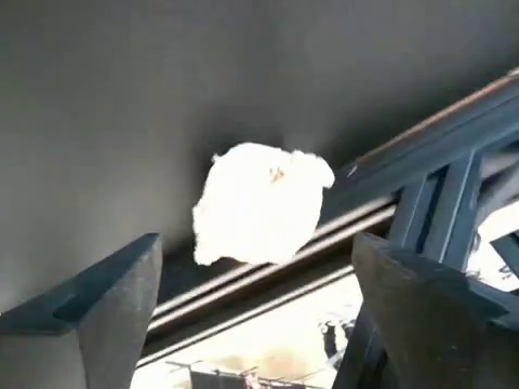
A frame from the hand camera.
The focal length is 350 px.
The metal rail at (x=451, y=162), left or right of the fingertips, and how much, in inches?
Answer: Right: 3.0 inches.
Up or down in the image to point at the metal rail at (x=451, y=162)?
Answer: Up.
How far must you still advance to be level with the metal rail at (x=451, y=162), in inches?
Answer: 1.6 inches.
